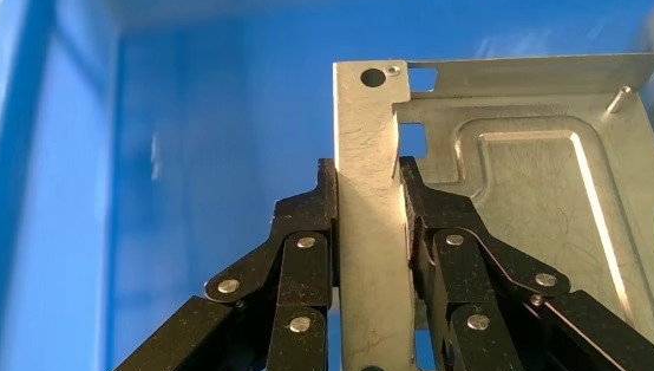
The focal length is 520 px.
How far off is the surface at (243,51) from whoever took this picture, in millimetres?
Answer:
287
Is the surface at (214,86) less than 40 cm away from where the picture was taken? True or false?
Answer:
true
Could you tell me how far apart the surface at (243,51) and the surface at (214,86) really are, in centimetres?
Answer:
2.8
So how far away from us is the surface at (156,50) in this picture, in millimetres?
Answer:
291
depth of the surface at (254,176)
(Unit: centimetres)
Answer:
25.2
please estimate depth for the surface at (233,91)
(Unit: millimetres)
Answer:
275
